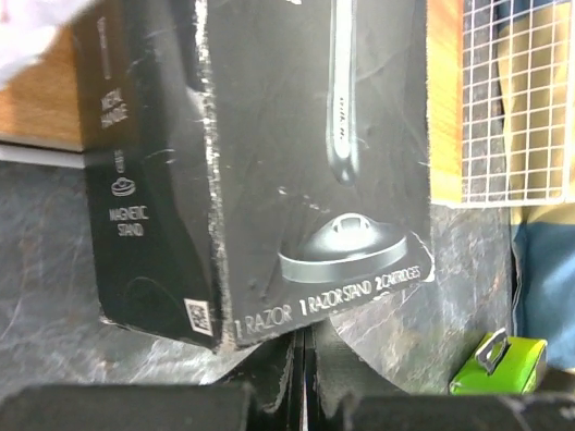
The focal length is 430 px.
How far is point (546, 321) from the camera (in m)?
0.44
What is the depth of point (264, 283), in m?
0.09
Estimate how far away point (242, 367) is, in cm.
8.9
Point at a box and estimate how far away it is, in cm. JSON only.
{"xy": [254, 126], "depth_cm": 8.6}
